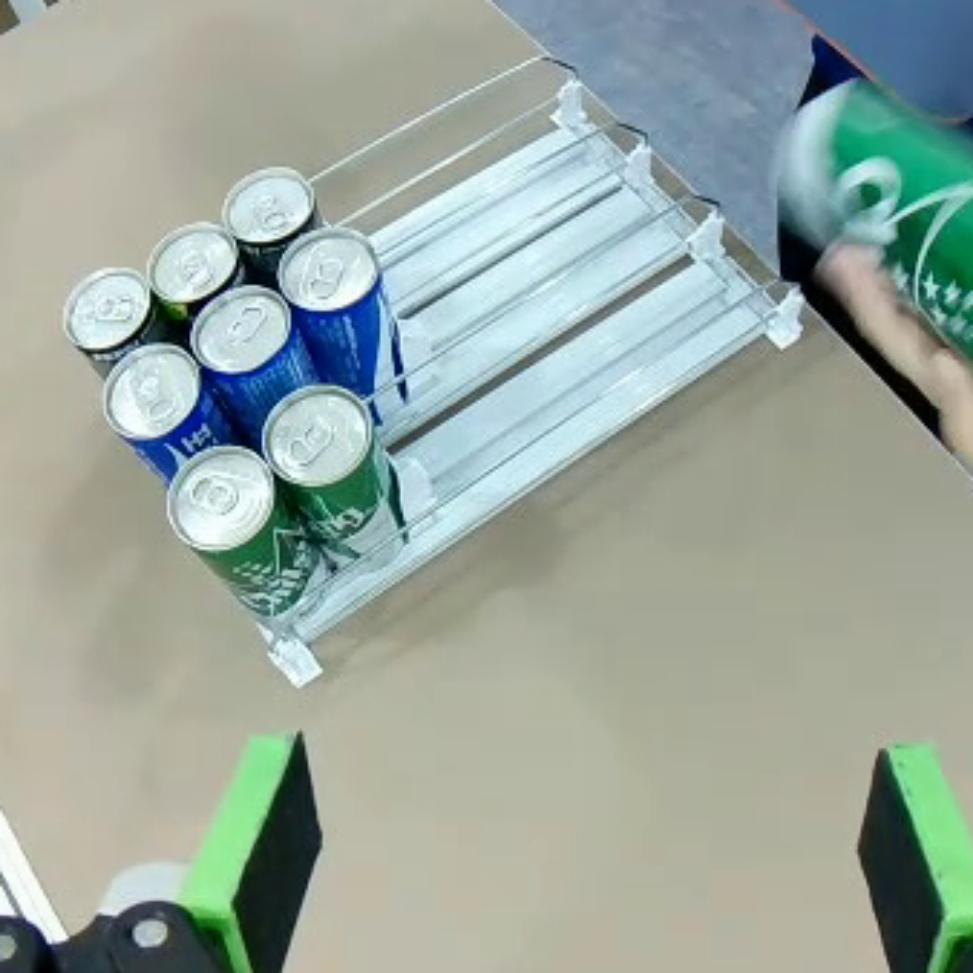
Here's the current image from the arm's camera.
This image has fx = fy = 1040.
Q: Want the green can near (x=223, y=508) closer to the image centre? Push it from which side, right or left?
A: left
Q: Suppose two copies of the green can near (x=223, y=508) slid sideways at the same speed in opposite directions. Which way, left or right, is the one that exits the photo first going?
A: left
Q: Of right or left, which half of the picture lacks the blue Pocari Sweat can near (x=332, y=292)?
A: right
